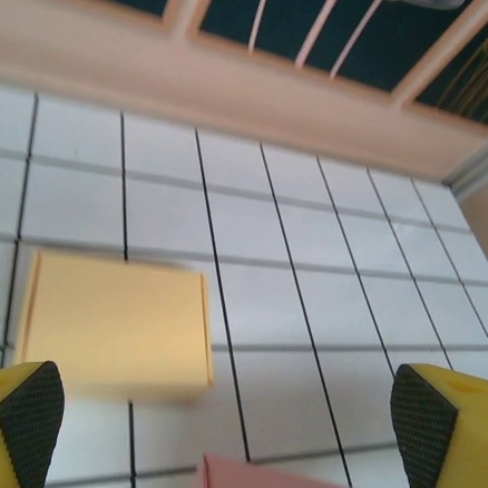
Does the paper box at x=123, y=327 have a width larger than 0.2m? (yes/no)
No.
